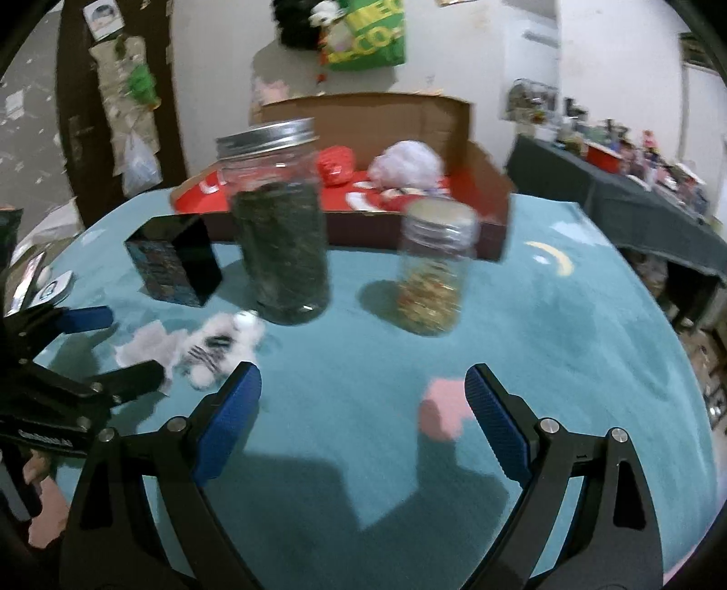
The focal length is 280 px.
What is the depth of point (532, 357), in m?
0.15
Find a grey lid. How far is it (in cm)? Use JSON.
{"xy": [266, 138], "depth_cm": 11.2}
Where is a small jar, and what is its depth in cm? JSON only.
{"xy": [440, 230], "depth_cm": 13.3}
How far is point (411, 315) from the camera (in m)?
0.17
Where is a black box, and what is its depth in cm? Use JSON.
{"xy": [170, 250], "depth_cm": 16.3}
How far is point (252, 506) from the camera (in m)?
0.09
